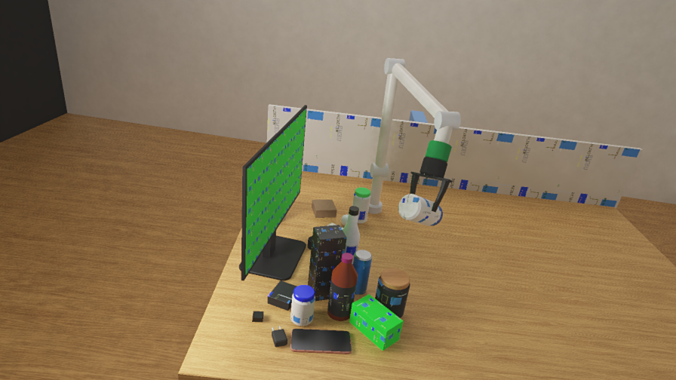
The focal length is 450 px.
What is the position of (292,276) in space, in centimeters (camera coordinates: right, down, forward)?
(-14.2, 26.9, 140.4)

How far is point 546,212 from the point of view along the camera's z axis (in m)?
1.986

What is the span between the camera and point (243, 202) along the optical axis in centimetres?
108.7

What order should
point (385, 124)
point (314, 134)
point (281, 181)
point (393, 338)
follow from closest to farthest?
point (393, 338), point (281, 181), point (385, 124), point (314, 134)

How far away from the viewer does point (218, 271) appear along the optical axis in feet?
9.007

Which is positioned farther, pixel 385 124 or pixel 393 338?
pixel 385 124

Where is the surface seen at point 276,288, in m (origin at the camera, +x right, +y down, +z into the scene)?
(-0.178, 0.285, 1.303)

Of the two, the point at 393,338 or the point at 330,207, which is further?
the point at 330,207

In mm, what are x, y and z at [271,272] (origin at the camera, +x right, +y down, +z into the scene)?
(-204, 256, 1394)

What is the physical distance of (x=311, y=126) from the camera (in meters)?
1.989

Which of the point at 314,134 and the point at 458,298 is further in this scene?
the point at 314,134

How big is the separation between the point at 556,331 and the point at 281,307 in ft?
2.623

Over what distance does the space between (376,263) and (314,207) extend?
0.358m

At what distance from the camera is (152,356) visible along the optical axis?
214.3 centimetres

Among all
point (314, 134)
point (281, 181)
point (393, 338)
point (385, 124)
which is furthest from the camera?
point (314, 134)

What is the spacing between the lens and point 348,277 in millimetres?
1193

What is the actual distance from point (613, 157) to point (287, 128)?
1524 millimetres

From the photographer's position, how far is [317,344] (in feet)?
3.799

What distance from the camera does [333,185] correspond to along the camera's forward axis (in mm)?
1996

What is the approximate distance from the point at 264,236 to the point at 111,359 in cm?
133.4

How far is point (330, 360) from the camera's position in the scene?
1130 millimetres

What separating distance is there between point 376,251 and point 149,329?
1392 mm

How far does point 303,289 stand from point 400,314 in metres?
0.292
